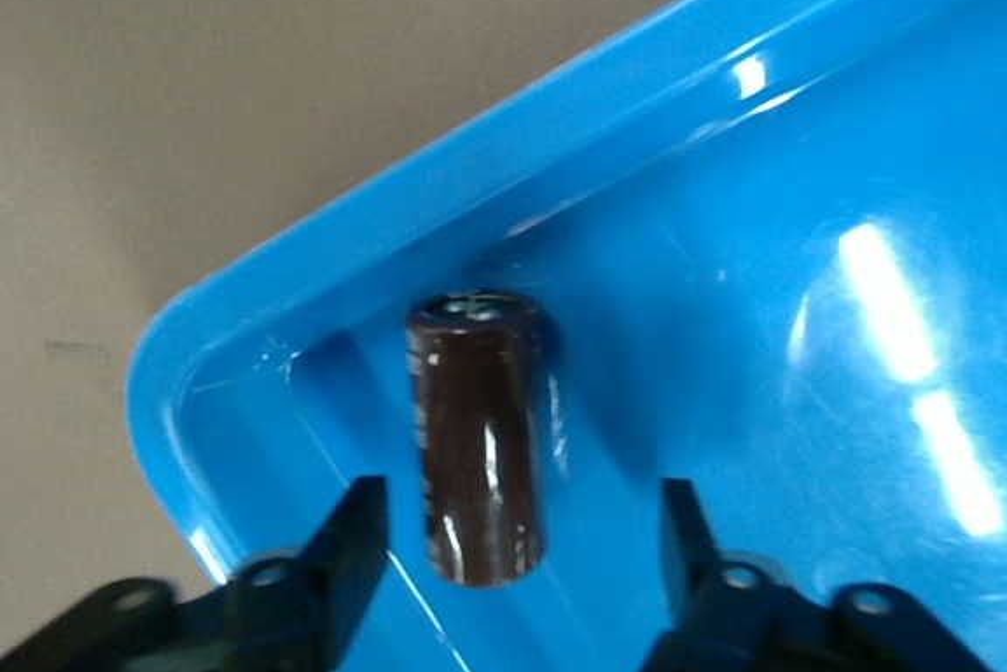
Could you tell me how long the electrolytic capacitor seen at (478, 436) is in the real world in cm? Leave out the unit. 6.3
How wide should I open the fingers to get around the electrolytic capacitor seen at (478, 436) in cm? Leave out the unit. 2.3
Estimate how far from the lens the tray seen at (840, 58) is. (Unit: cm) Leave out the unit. 13.6
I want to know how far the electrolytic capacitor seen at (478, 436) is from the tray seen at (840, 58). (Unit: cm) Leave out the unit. 10.6
